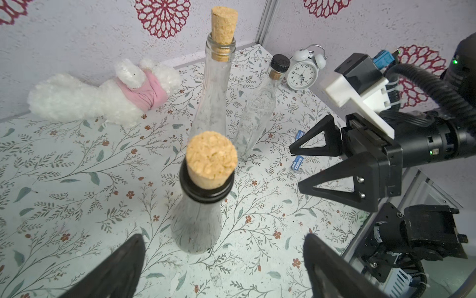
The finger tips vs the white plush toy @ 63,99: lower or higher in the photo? lower
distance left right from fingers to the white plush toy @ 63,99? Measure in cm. 32.2 centimeters to the left
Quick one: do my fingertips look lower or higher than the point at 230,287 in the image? higher
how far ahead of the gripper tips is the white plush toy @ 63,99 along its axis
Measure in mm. 271 millimeters
